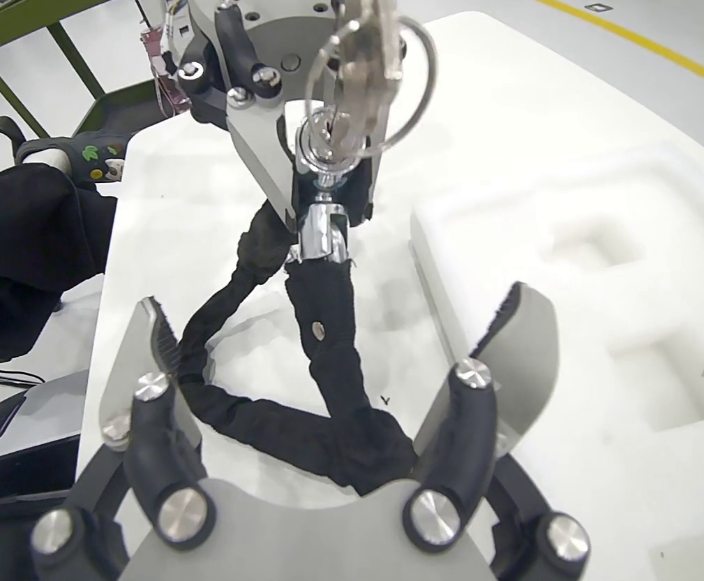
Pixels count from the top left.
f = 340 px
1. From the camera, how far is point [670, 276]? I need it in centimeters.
21.0 cm
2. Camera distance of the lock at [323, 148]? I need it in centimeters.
8.5 cm
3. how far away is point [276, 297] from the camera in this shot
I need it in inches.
11.2 in
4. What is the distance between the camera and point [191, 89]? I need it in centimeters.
11.5 cm
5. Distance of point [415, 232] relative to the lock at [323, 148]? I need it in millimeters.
186 mm
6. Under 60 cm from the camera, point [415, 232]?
yes
